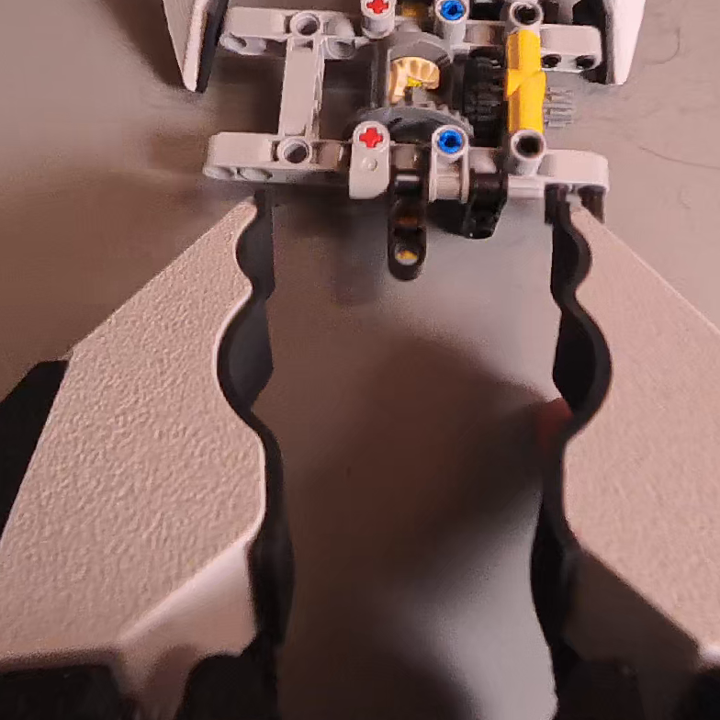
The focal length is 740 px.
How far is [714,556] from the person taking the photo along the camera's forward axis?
7.0 cm

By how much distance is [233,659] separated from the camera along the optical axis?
65 mm

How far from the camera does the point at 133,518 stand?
0.077 meters

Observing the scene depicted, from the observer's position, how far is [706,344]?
9.3cm

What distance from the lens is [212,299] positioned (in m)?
0.105

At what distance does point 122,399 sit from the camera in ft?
0.296
